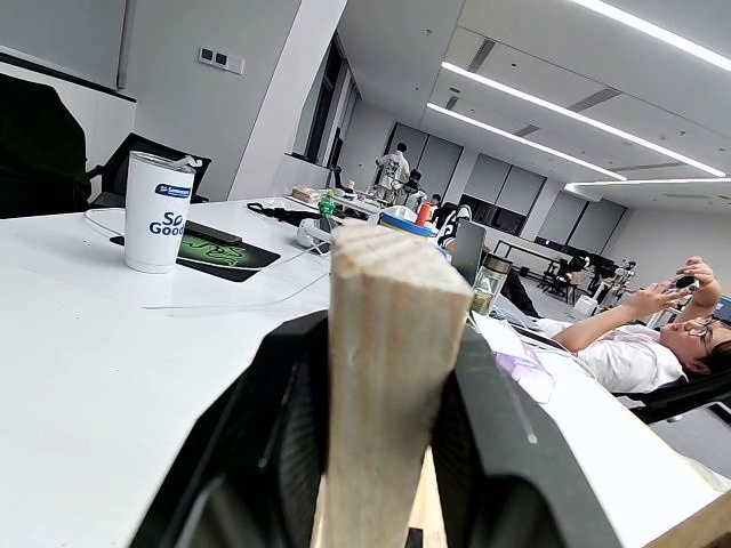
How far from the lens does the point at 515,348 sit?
1.914 feet

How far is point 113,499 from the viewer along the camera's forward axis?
0.222 metres

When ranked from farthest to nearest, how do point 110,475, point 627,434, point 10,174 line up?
point 10,174 → point 627,434 → point 110,475

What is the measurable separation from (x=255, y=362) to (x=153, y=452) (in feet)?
0.867

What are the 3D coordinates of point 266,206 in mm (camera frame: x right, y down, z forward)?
(-432, -377, 1403)

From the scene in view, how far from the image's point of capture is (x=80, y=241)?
0.563m

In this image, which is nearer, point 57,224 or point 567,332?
point 57,224

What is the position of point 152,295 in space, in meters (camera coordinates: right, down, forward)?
(-0.306, -0.005, 0.482)

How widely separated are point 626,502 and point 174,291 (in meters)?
0.652

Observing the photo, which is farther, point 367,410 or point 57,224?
point 57,224

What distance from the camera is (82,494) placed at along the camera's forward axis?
0.218 meters

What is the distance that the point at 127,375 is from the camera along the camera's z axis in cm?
32.7

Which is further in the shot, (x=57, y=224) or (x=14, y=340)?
(x=57, y=224)

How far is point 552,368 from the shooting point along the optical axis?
77.3 cm

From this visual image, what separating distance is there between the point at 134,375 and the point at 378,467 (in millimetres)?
340

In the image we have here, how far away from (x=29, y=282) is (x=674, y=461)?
36.84 inches

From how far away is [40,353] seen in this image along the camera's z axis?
31.5 centimetres

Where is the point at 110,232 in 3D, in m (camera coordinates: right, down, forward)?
(-0.488, -0.124, 0.644)

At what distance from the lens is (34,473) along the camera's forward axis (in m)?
0.219

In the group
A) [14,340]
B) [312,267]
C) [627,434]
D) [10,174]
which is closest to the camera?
[14,340]

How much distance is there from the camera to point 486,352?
0.072 metres

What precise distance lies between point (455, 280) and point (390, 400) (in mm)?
28

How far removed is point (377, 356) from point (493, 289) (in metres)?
0.816
